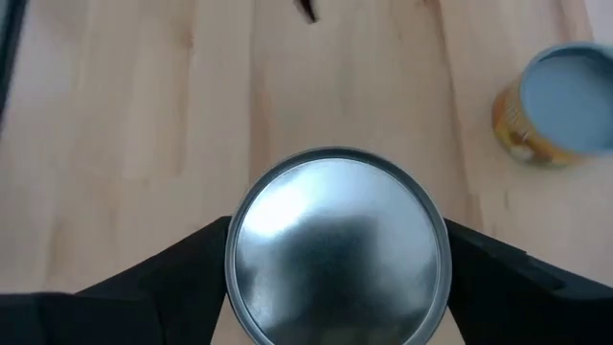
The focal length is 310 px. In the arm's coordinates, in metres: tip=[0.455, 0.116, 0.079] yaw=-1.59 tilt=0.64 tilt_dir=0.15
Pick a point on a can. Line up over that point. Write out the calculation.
Can: at (335, 259)
Where the gripper would land: (335, 228)
Error right in the image ≈ -0.001 m
Error up in the image ≈ -0.010 m
Image right, in the arm's axes = (cos(yaw), sin(yaw)) = (cos(-1.59), sin(-1.59)) = (-0.019, -1.000)
Image up, in the arm's axes = (-sin(yaw), cos(yaw)) = (1.000, -0.019)
Move = error right × image right + error up × image up = -0.001 × (-0.019, -1.000) + (-0.010) × (1.000, -0.019) = (-0.010, 0.001) m
Target = tip + move = (0.455, 0.116) + (-0.010, 0.001) = (0.445, 0.117) m
Distance to move = √((-0.010)² + 0.001²) = 0.010 m
Lined up already (within 0.02 m)? 0.010 < 0.02, so yes
